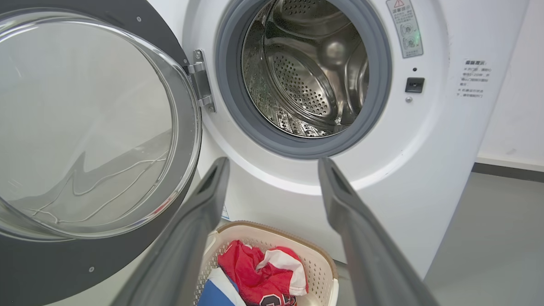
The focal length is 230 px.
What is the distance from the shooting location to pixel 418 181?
37.7cm

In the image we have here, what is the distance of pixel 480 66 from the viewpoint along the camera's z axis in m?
0.27

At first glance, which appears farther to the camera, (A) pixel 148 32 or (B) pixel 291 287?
(B) pixel 291 287

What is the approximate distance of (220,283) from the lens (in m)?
0.46

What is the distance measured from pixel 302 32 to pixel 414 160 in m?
0.54

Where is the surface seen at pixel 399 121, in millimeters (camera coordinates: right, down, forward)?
(206, -52, 361)

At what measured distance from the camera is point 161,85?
1.444 ft

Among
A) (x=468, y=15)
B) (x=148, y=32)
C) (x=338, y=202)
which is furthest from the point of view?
(x=148, y=32)

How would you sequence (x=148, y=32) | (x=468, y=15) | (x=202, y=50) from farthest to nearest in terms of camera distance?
(x=202, y=50)
(x=148, y=32)
(x=468, y=15)

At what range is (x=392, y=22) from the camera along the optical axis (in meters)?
0.30

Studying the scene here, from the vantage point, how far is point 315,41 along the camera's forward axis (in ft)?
2.31

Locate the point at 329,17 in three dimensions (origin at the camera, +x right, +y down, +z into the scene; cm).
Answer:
(16.5, -39.0, 63.3)

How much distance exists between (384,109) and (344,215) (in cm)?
34.3

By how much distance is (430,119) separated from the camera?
33.1 centimetres

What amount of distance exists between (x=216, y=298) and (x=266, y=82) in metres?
0.66

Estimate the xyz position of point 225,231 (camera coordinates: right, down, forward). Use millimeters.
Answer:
(-115, 196, 561)

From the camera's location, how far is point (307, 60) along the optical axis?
744 mm

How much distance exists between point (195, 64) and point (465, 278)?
820 mm

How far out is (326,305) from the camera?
1.457 ft

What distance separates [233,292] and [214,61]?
47.4 cm

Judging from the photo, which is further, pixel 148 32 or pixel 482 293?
pixel 482 293

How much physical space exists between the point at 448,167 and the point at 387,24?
23.4 centimetres
